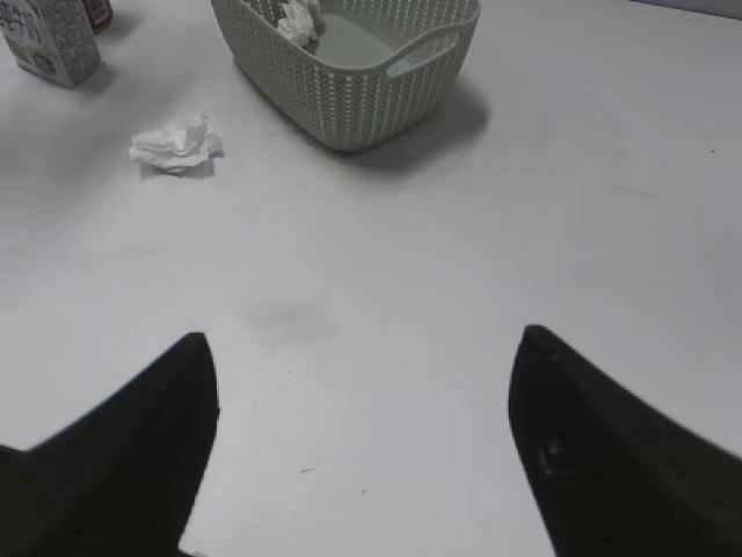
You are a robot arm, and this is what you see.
[request] The gripper tips — how far from the basket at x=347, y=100 in meters?
[reply] approx. 0.295m
[request] For alignment with the loose wad, what lateral step should the arm take in meters?
[reply] 0.139m left
[request] How far ahead of the fingertips is the loose wad, measured along the gripper's pointing direction in meters?
[reply] approx. 0.330m
